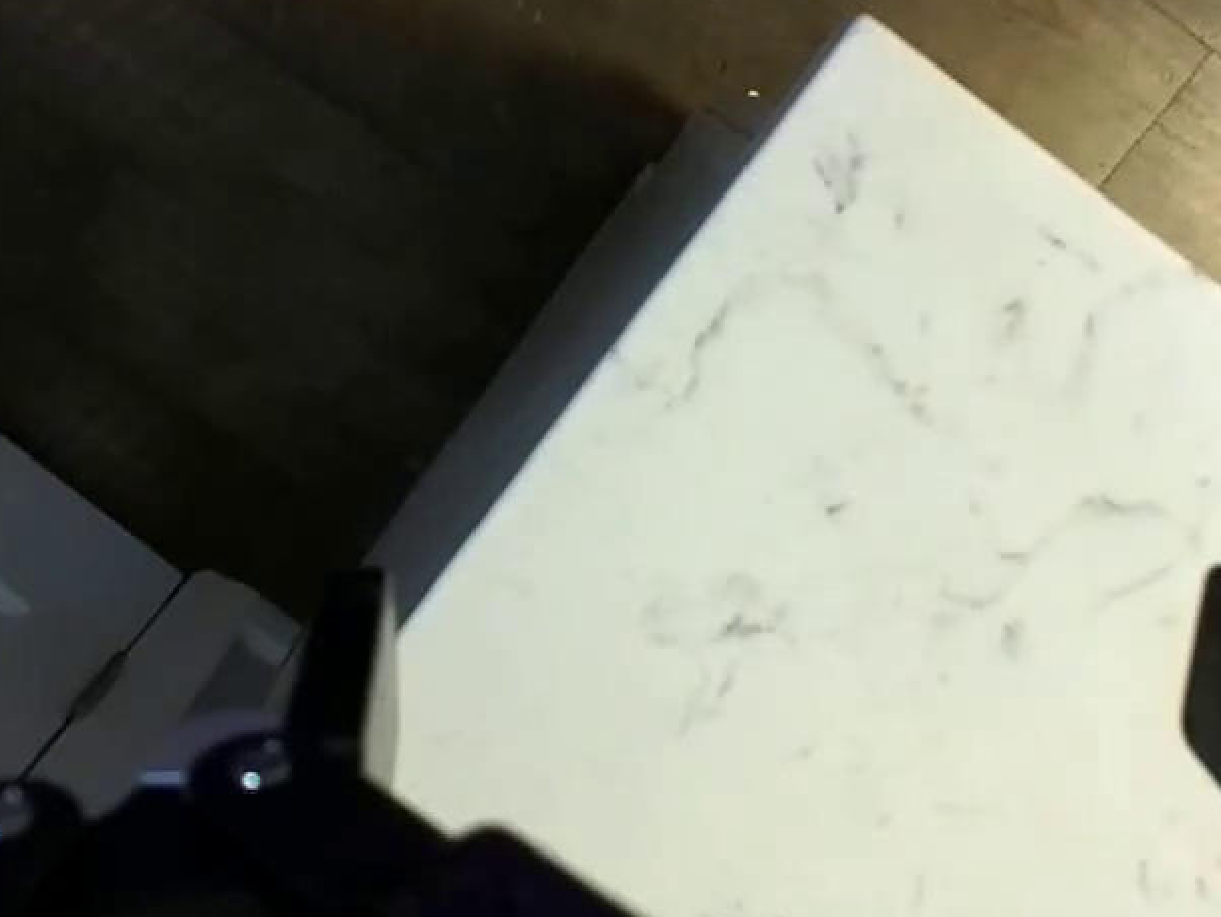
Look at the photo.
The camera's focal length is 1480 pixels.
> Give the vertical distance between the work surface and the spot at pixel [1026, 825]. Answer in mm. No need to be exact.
0 millimetres
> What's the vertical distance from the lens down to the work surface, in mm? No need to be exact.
394 millimetres
